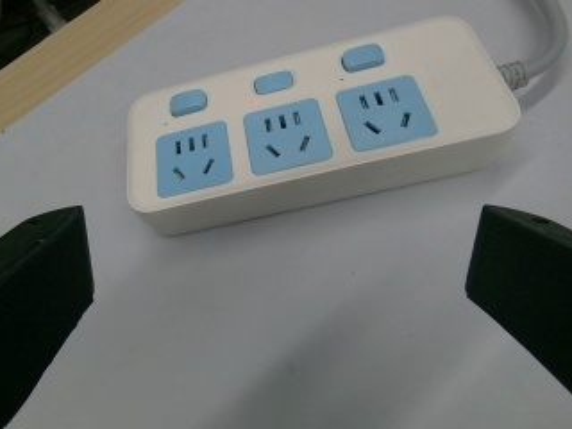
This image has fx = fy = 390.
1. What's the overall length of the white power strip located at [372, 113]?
Approx. 0.165 m.
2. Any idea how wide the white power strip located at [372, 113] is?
Approx. 0.074 m.
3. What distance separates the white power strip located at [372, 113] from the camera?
Approx. 0.164 m.
